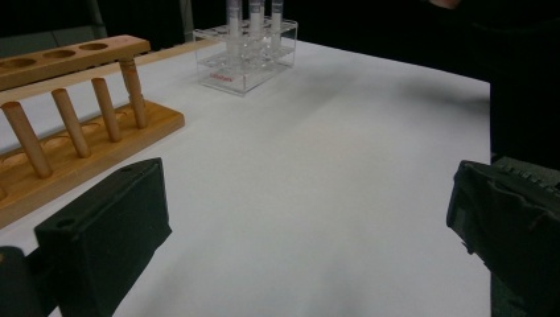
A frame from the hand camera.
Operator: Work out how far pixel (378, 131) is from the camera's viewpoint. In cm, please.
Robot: 33.5 centimetres.
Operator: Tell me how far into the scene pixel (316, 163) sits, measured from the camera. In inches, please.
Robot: 11.0 inches.
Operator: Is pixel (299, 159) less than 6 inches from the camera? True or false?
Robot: False.
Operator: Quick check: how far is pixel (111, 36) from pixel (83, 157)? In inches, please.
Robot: 88.8 inches.
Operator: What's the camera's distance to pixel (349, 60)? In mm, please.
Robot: 557 millimetres.
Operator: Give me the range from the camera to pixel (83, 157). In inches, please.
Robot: 9.4 inches.
